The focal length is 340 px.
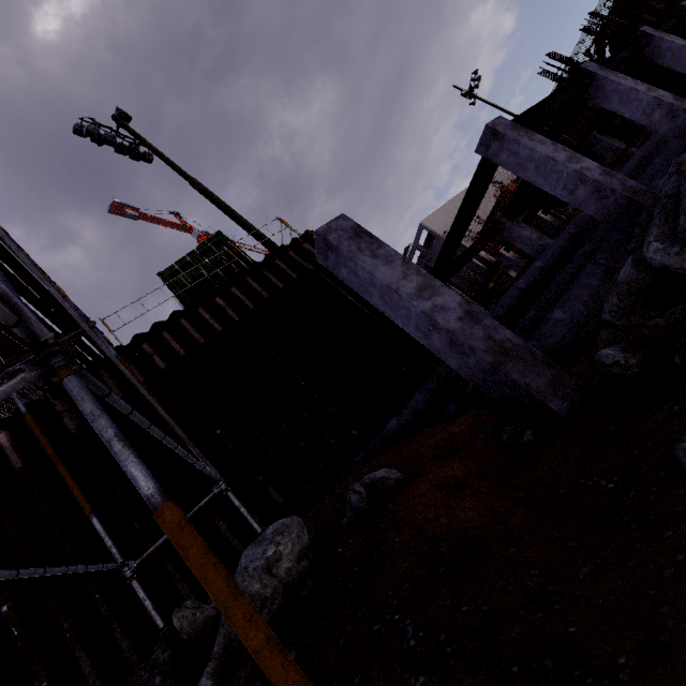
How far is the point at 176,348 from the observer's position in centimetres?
800

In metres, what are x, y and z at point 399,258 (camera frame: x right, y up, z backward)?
(0.82, 1.23, -5.00)

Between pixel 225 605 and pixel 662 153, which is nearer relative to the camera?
pixel 225 605

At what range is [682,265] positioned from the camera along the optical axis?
375 centimetres

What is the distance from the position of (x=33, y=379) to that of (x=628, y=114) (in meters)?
13.6

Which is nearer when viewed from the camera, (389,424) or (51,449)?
(51,449)

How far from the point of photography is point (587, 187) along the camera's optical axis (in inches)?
263

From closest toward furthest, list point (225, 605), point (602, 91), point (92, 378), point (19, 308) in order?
1. point (225, 605)
2. point (19, 308)
3. point (92, 378)
4. point (602, 91)

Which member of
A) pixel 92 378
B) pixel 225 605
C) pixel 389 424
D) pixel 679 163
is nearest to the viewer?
pixel 225 605

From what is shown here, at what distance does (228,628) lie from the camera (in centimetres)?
328

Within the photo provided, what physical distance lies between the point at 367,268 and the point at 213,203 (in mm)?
9953

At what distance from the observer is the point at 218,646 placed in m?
3.20

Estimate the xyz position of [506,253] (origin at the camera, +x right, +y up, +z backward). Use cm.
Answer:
(952, 521, -1997)

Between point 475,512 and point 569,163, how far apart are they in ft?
22.9

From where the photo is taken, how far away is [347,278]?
532 centimetres

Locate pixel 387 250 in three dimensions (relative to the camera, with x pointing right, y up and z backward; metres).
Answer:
(0.66, 1.37, -5.07)

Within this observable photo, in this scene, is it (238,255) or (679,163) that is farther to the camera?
(238,255)

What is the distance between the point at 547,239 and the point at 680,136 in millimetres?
4629

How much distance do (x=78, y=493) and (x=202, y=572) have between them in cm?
502

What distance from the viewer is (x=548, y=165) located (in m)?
6.93

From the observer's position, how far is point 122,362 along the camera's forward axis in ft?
19.7

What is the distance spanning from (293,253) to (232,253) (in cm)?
190

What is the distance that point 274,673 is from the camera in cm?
121
